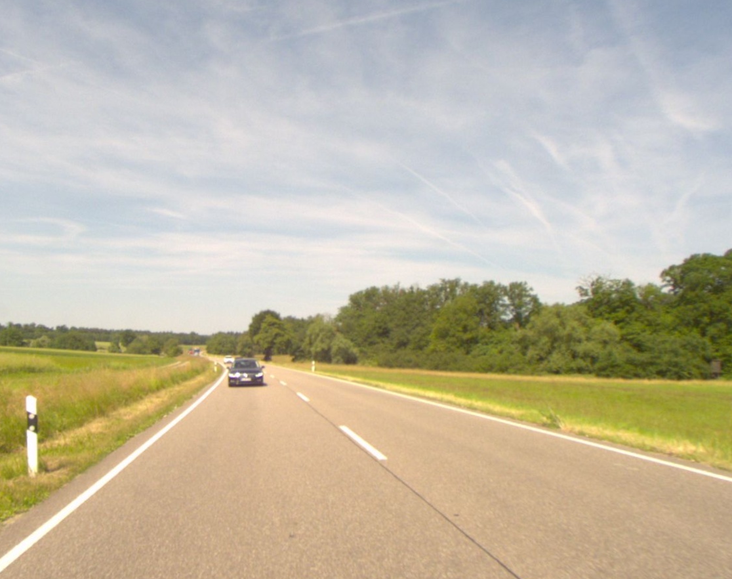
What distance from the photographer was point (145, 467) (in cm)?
852

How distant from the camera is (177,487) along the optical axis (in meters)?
7.20

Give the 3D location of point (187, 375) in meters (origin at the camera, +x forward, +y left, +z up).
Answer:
(38.87, 12.16, -5.84)

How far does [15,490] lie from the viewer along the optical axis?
21.2 ft

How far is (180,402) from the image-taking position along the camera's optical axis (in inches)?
799

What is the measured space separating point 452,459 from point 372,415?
6.69 m

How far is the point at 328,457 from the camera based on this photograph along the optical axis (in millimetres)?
9305

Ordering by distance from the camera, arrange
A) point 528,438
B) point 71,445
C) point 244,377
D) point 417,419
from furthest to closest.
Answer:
point 244,377
point 417,419
point 528,438
point 71,445

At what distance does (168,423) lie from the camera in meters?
14.3

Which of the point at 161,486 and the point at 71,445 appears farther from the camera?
the point at 71,445

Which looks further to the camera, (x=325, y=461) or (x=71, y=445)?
(x=71, y=445)

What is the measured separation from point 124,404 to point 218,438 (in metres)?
8.36

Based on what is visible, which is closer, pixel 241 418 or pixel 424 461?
pixel 424 461

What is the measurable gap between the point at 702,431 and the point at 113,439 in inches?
721

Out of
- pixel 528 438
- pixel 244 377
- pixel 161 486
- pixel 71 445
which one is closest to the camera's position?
pixel 161 486

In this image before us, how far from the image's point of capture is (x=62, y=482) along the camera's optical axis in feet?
23.6

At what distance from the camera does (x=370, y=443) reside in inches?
427

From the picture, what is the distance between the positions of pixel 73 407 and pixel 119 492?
341 inches

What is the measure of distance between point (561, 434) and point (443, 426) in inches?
97.5

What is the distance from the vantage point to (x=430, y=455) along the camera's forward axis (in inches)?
382

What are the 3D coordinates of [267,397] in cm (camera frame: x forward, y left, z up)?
(2209, 379, -410)

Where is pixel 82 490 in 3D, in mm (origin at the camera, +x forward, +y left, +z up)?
(6960, 3651, -2568)

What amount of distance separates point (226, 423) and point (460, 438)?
18.9 feet
